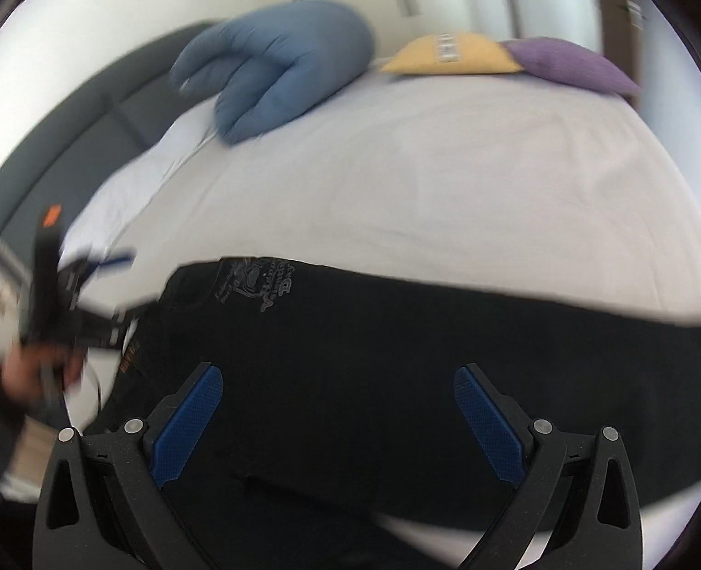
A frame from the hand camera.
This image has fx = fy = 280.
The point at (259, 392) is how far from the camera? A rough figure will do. It's 0.20 meters away.
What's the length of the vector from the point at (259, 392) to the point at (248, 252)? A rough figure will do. My estimate is 0.20 meters.
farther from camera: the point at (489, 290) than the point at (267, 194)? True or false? False
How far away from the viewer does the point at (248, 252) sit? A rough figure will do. It's roughly 0.35 meters from the lens.
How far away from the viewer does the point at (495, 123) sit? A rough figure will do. The depth is 0.36 meters.
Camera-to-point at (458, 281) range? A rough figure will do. It's 0.23 meters away.
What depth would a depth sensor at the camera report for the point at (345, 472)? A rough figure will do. About 0.16 meters from the camera.
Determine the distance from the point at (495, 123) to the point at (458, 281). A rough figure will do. Approximately 0.32 meters.
